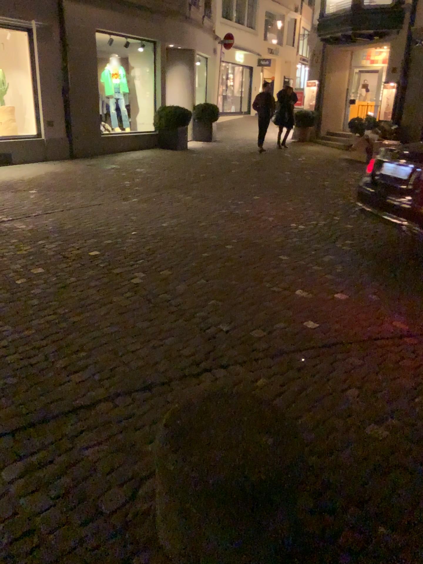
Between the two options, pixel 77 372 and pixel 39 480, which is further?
pixel 77 372

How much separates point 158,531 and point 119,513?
0.22 meters

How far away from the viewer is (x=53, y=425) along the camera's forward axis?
216cm

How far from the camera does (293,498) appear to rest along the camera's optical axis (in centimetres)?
152

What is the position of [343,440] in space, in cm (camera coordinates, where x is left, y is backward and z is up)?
(-60, -209, -74)

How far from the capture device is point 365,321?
10.8 feet

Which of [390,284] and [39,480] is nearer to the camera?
[39,480]

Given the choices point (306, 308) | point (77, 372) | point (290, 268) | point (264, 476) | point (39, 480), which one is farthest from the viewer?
point (290, 268)

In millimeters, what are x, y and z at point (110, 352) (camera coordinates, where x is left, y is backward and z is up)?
(603, -2789, -460)

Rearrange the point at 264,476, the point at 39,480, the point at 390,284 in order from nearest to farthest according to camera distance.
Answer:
the point at 264,476
the point at 39,480
the point at 390,284

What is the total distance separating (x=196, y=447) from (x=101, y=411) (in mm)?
950

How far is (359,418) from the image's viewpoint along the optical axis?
225cm

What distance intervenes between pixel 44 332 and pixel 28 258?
1490mm

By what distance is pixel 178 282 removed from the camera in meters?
3.85

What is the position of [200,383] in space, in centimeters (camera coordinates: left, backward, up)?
(6, -254, -59)

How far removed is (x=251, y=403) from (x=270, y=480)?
1.08ft

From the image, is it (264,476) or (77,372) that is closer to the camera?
(264,476)

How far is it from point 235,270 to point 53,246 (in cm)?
182

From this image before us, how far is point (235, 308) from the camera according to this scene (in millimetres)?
3432

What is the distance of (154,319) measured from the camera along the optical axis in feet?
10.5

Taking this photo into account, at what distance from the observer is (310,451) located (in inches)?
78.4

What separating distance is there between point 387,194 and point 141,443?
11.5 ft

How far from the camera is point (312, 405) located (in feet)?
7.73
